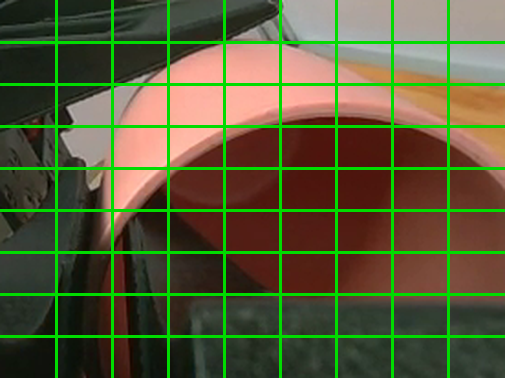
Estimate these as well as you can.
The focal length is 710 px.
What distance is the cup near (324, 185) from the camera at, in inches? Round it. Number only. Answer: 7
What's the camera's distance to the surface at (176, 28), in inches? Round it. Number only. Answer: 6
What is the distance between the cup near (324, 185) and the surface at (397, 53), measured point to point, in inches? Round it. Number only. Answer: 28
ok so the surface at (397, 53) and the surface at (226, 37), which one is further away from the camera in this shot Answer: surface at (397, 53)
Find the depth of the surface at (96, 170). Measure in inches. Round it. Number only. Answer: 33
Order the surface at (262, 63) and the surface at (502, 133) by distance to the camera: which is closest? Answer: surface at (262, 63)
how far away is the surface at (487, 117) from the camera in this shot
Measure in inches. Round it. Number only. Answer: 29
